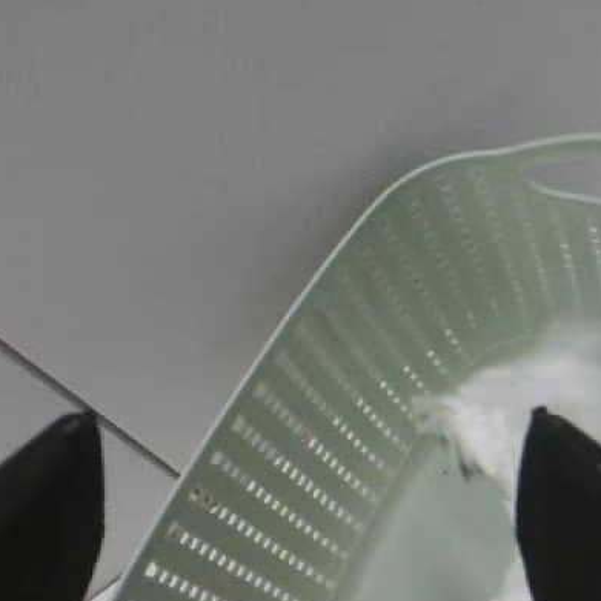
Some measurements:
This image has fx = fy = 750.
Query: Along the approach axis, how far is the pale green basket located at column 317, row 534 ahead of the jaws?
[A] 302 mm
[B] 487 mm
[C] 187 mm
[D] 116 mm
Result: [D] 116 mm
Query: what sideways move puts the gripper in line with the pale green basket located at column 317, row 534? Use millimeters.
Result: Right 6 mm.
